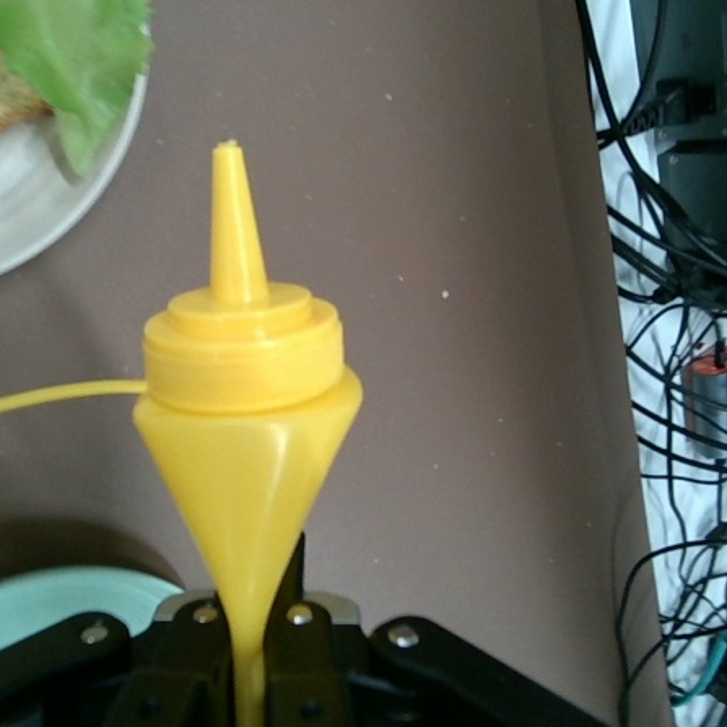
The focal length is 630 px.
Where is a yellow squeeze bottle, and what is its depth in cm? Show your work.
Pixel: (246, 410)
Edges: (137, 403), (331, 463)
Apparent size = sqrt((331 - 137)^2 + (463 - 403)^2) = 203 px
Real size ≈ 3.9 cm
Depth = focal length * real size / apparent size = 630 * 3.9 / 203 = 12.1 cm
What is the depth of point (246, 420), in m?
0.114
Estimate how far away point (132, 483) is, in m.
0.311
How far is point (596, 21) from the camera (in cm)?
40.1
